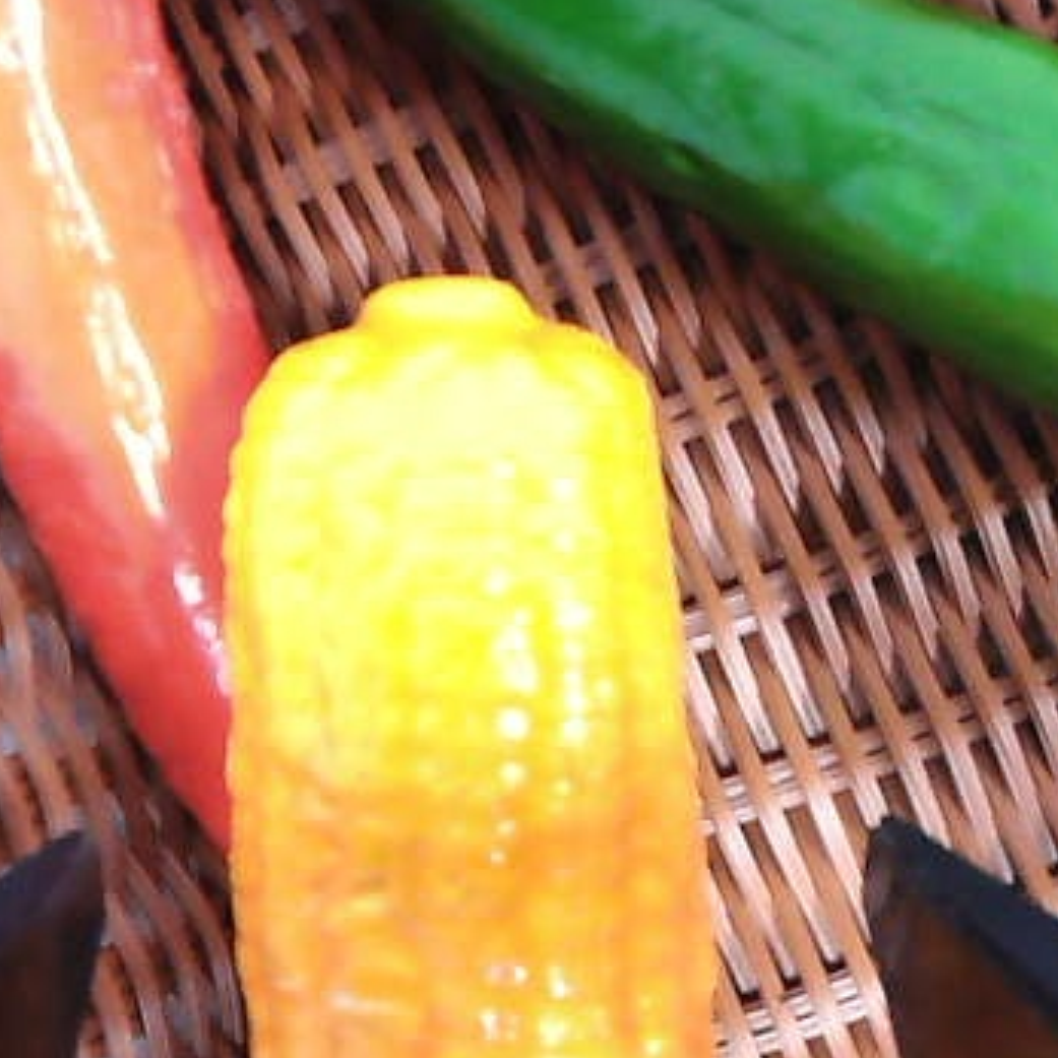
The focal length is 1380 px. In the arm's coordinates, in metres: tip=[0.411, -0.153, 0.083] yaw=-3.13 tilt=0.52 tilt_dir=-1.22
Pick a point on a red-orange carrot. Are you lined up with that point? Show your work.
Red-orange carrot: pixel (25, 190)
Where the gripper would land: (500, 861)
Error right in the picture ≈ -0.047 m
Error up in the picture ≈ 0.065 m
Picture right, in the arm's axes = (cos(yaw), sin(yaw)) = (cos(-3.13), sin(-3.13)) = (-1.000, -0.012)
Picture up, in the arm's axes = (-sin(yaw), cos(yaw)) = (0.012, -1.000)
Move = error right · picture right + error up · picture up = -0.047 · (-1.000, -0.012) + 0.065 · (0.012, -1.000) = (0.048, -0.064) m
Goal = tip + move = (0.411, -0.153) + (0.048, -0.064) = (0.459, -0.217) m
Length of the move = √(0.048² + (-0.064)²) = 0.080 m
Lined up (within 0.02 m)? 0.080 ≥ 0.02, so no
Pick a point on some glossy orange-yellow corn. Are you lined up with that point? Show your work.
Glossy orange-yellow corn: pixel (468, 803)
Where the gripper would land: (500, 861)
Error right in the picture ≈ -0.003 m
Error up in the picture ≈ 0.005 m
Picture right, in the arm's axes = (cos(yaw), sin(yaw)) = (cos(-3.13), sin(-3.13)) = (-1.000, -0.012)
Picture up, in the arm's axes = (-sin(yaw), cos(yaw)) = (0.012, -1.000)
Move = error right · picture right + error up · picture up = -0.003 · (-1.000, -0.012) + 0.005 · (0.012, -1.000) = (0.003, -0.005) m
Goal = tip + move = (0.411, -0.153) + (0.003, -0.005) = (0.414, -0.158) m
Length of the move = √(0.003² + (-0.005)²) = 0.006 m
Lined up (within 0.02 m)? 0.006 < 0.02, so yes
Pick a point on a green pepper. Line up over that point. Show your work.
Green pepper: pixel (864, 135)
Where the gripper would land: (500, 861)
Error right in the picture ≈ 0.035 m
Error up in the picture ≈ 0.071 m
Picture right, in the arm's axes = (cos(yaw), sin(yaw)) = (cos(-3.13), sin(-3.13)) = (-1.000, -0.012)
Picture up, in the arm's axes = (-sin(yaw), cos(yaw)) = (0.012, -1.000)
Move = error right · picture right + error up · picture up = 0.035 · (-1.000, -0.012) + 0.071 · (0.012, -1.000) = (-0.034, -0.071) m
Goal = tip + move = (0.411, -0.153) + (-0.034, -0.071) = (0.377, -0.224) m
Length of the move = √((-0.034)² + (-0.071)²) = 0.079 m
Lined up to begin with (within 0.02 m)? 0.079 ≥ 0.02, so no
